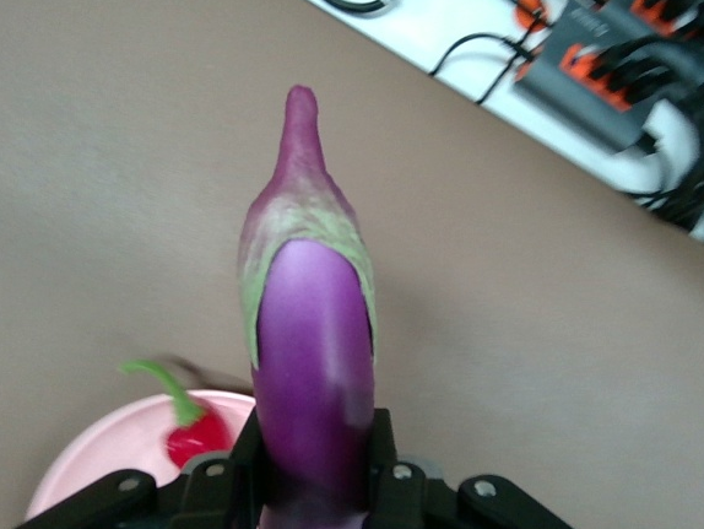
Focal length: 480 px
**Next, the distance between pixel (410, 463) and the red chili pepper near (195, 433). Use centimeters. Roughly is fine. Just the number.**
20

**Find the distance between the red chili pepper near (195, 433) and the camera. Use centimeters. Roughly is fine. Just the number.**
28

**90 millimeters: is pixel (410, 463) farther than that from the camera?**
yes

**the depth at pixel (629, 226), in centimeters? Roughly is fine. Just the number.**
36

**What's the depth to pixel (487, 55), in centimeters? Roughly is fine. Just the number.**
34

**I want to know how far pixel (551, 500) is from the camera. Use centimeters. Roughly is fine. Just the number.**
34

